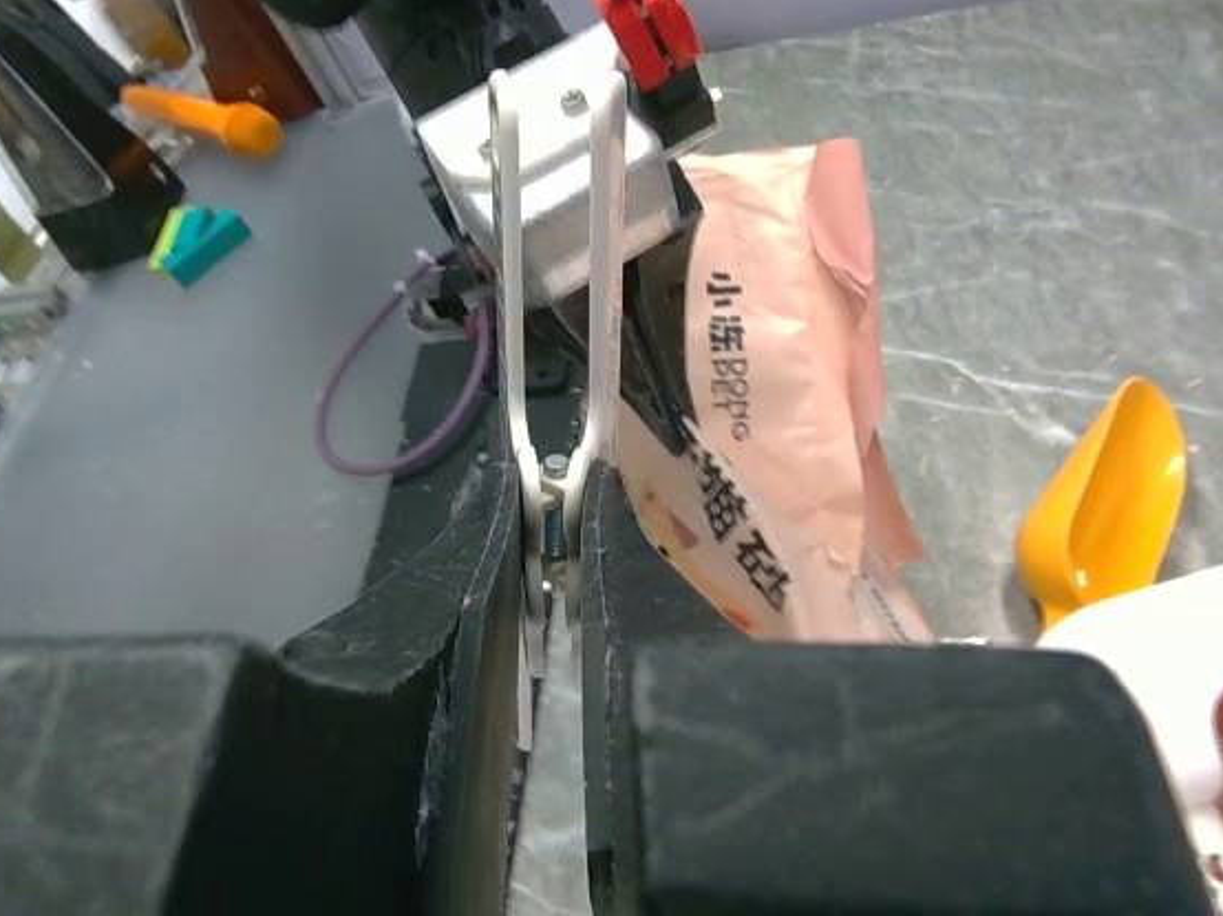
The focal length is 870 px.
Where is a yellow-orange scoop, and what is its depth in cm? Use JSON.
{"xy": [1091, 541], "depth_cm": 37.3}
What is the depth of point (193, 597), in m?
0.541
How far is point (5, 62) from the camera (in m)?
0.669
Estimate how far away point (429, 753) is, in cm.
6.2
